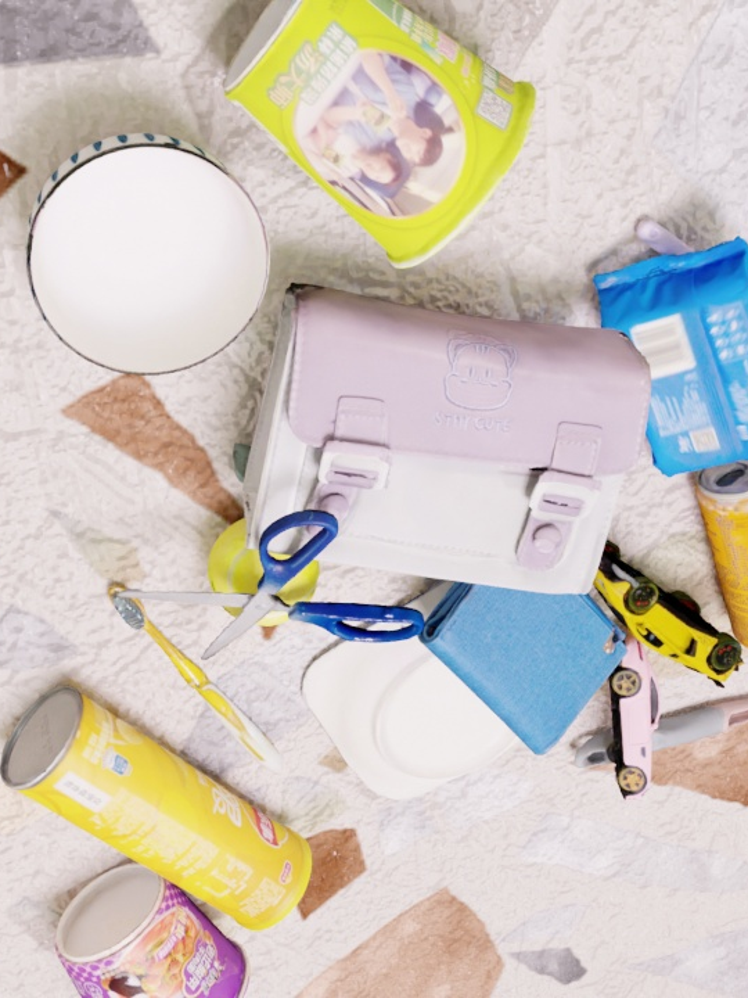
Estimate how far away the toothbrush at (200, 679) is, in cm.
80.5
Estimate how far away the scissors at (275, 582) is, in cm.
69.8
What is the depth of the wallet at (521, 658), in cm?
82.0
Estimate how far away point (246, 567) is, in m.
0.716
